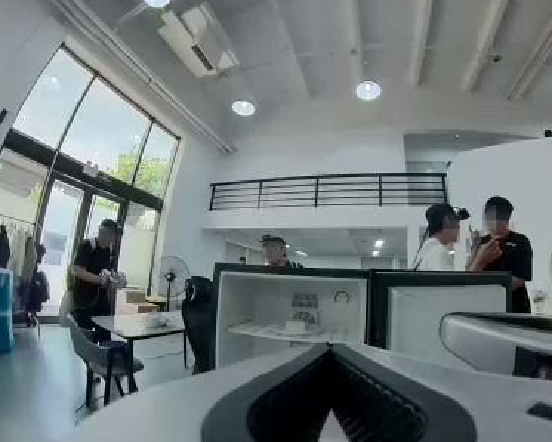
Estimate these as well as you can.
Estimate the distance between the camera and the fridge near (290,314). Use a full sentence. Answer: Looking through the camera, the fridge near (290,314) is about 0.70 metres away.
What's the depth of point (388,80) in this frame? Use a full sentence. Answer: From where the picture was taken, point (388,80) is about 4.58 metres away.
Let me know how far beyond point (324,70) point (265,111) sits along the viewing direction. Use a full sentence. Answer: The distance from the camera to point (265,111) minus the distance to point (324,70) comes out to 1.63 metres.
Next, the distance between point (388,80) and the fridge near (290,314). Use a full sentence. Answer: The direct distance between point (388,80) and the fridge near (290,314) works out to 6.04 metres.
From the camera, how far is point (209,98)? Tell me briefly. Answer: Point (209,98) is at a depth of 5.54 metres.
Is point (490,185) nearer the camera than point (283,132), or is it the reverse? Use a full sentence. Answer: Out of point (490,185) and point (283,132), closest to the camera is point (490,185).
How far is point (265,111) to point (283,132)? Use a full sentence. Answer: Taking depth into account, point (265,111) and point (283,132) are 1.02 metres apart.
